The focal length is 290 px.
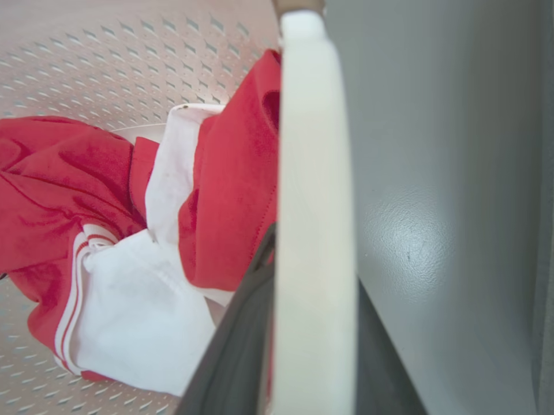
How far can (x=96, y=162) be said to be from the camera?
18.1cm

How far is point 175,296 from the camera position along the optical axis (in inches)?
5.96

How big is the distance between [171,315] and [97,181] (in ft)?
0.31

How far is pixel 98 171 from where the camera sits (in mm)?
181

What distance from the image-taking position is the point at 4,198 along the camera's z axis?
0.16 meters

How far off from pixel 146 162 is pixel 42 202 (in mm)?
61

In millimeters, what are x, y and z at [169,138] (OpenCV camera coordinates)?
(-62, -41, 167)

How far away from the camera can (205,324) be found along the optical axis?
0.486 feet

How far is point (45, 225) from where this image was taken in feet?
0.54

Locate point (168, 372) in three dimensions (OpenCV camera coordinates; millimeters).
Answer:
(-58, 89, 152)

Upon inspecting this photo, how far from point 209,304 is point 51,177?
121mm

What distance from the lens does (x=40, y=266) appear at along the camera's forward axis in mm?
172

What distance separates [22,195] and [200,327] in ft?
0.42

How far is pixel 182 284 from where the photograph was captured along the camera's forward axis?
0.15 metres

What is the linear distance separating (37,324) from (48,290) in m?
0.02

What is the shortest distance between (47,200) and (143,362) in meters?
0.11

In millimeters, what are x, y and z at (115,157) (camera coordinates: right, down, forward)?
(-105, -33, 187)

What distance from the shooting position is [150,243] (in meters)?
0.15
